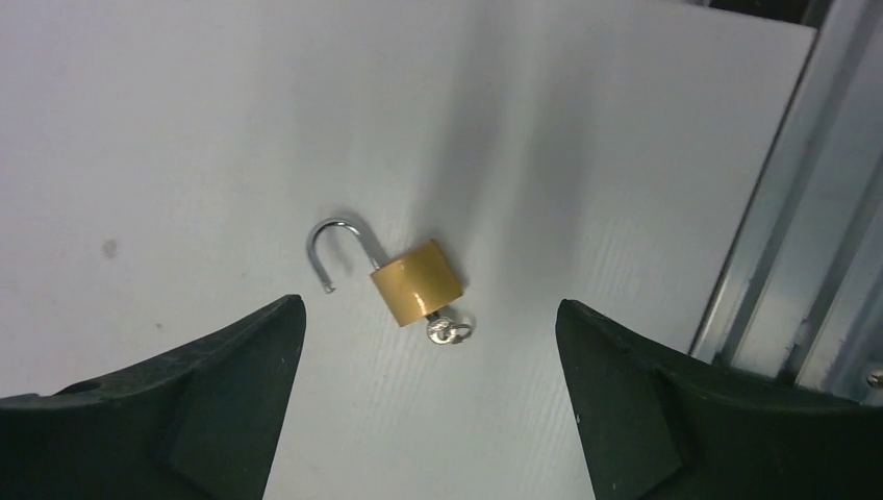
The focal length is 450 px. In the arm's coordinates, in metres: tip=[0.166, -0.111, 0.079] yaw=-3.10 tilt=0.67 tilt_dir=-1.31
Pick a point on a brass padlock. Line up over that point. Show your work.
Brass padlock: at (418, 285)
Going straight down, the gripper lands at: (458, 252)
Offset right in the image: about -0.018 m
Offset up in the image: about -0.014 m
Image right, in the arm's axes = (cos(yaw), sin(yaw)) = (cos(-3.10), sin(-3.10)) = (-0.999, -0.042)
Image up, in the arm's axes = (-sin(yaw), cos(yaw)) = (0.042, -0.999)
Move = offset right * image right + offset up * image up = -0.018 * (-0.999, -0.042) + (-0.014) * (0.042, -0.999) = (0.017, 0.015) m
Target = tip + move = (0.166, -0.111) + (0.017, 0.015) = (0.183, -0.096) m
Distance to move = sqrt(0.017^2 + 0.015^2) = 0.023 m
Lined up before the move (within 0.02 m)? 0.023 >= 0.02, so no
